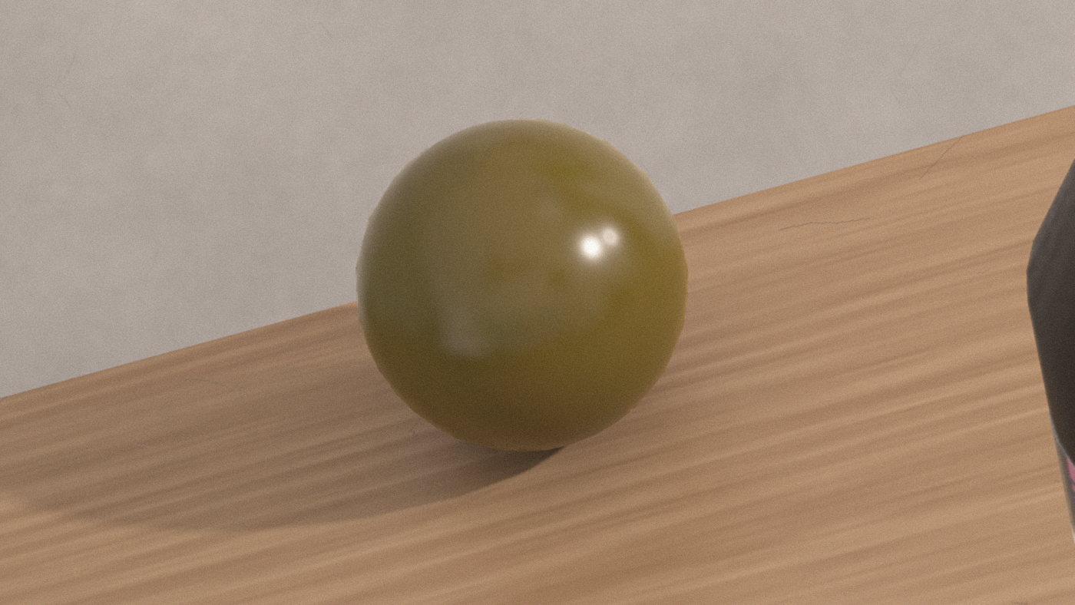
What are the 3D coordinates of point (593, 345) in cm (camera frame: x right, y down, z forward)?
(0.9, 0.7, 62.9)

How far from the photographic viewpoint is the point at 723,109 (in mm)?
1013

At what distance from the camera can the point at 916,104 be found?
102.1 cm

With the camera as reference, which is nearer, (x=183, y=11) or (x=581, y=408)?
(x=581, y=408)

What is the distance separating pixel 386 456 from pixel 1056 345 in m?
0.234

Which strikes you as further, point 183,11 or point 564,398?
point 183,11

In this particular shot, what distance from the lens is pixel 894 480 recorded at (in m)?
0.637

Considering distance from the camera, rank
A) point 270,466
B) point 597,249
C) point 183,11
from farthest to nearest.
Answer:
point 183,11, point 270,466, point 597,249

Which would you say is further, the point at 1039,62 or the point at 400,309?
the point at 1039,62

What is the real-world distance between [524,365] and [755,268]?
0.074m

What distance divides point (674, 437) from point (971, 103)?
1.263 feet

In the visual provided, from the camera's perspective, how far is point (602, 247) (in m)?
0.628

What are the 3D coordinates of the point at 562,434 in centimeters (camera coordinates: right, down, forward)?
(0.4, 2.2, 64.2)

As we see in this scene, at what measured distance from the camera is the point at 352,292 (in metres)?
1.034

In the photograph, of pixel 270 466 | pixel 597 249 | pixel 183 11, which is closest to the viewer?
pixel 597 249

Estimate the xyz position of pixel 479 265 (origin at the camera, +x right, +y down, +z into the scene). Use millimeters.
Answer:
(-9, -6, 625)

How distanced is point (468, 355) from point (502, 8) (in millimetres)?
366

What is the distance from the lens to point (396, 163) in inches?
39.76

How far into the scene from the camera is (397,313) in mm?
634

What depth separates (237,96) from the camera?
3.248 feet

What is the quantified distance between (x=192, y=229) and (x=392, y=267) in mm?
386

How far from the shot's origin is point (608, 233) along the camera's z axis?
0.630 meters

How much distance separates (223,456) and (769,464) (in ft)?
0.333
